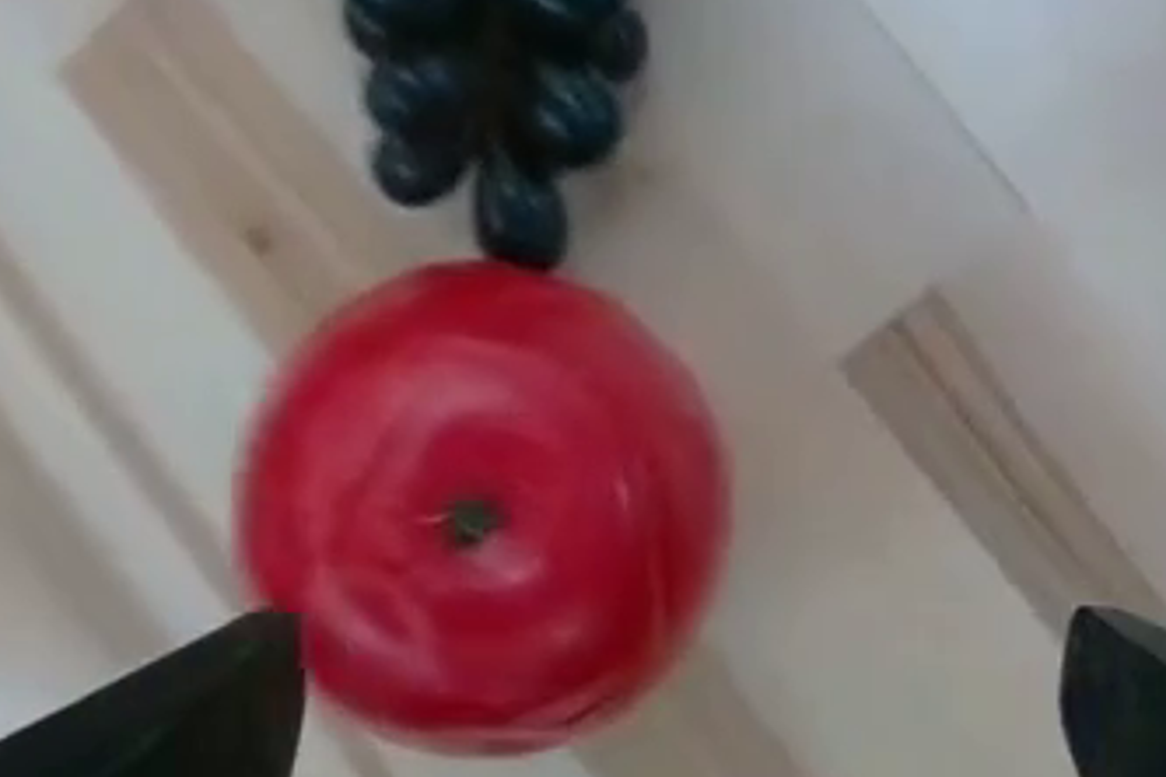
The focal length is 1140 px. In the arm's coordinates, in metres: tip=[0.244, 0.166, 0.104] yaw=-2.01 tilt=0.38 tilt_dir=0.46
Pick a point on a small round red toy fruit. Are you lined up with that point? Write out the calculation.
Small round red toy fruit: at (484, 477)
Going straight down, the gripper lands at: (802, 496)
Gap right in the image ≈ -0.031 m
Gap up in the image ≈ 0.013 m
Image right, in the arm's axes = (cos(yaw), sin(yaw)) = (cos(-2.01), sin(-2.01)) = (-0.425, -0.905)
Image up, in the arm's axes = (-sin(yaw), cos(yaw)) = (0.905, -0.425)
Move = gap right × image right + gap up × image up = -0.031 × (-0.425, -0.905) + 0.013 × (0.905, -0.425) = (0.025, 0.023) m
Target = tip + move = (0.244, 0.166) + (0.025, 0.023) = (0.269, 0.189) m
Distance to move = √(0.025² + 0.023²) = 0.034 m
Lined up (within 0.02 m)? 0.034 ≥ 0.02, so no
